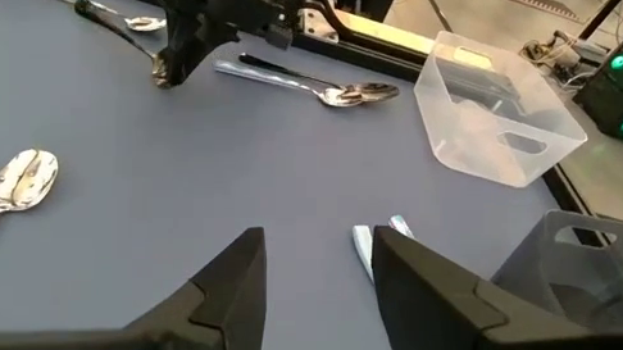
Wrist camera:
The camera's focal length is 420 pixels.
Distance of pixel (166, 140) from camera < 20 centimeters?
no
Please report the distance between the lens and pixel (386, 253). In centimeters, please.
around 9.3 centimeters
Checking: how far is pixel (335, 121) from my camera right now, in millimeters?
around 492 millimeters
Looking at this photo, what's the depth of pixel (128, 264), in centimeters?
around 27.9 centimeters
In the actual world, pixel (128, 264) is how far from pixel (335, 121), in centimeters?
around 29.0 centimeters
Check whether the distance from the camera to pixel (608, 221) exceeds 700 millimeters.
no
